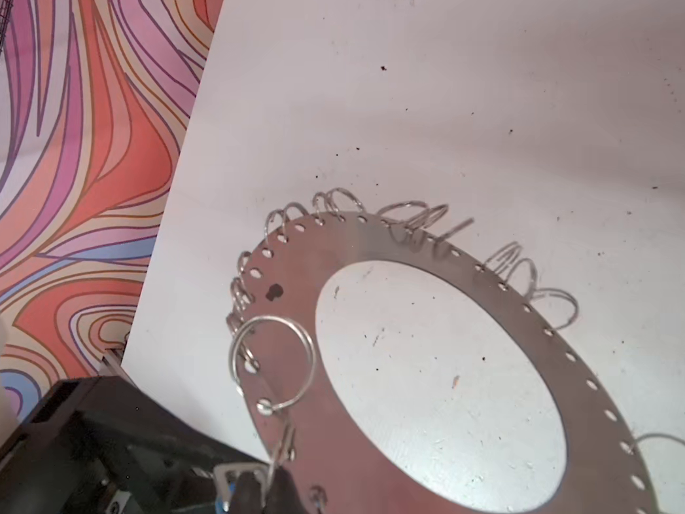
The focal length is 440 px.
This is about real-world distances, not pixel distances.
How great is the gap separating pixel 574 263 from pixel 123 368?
22.51 inches

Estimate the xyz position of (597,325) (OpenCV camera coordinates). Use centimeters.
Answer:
(15.0, 3.9, 30.4)

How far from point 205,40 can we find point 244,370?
0.636 m

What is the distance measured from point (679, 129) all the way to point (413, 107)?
173 mm

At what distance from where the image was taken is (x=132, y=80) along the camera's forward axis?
56.3 cm

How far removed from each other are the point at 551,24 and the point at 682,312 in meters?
0.196

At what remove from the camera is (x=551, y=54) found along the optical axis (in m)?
0.340

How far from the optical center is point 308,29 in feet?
1.574

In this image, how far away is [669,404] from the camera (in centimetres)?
28.2

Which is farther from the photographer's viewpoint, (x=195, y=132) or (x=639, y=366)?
(x=195, y=132)

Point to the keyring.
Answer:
(627, 447)

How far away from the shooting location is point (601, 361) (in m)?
0.301

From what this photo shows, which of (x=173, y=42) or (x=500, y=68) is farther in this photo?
(x=173, y=42)

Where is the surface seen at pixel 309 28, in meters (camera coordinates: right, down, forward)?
(-0.040, -0.236, 0.480)

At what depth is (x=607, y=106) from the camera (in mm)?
317

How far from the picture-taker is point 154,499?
0.167m

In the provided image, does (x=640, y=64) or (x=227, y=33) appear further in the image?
(x=227, y=33)

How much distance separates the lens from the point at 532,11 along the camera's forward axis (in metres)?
0.351
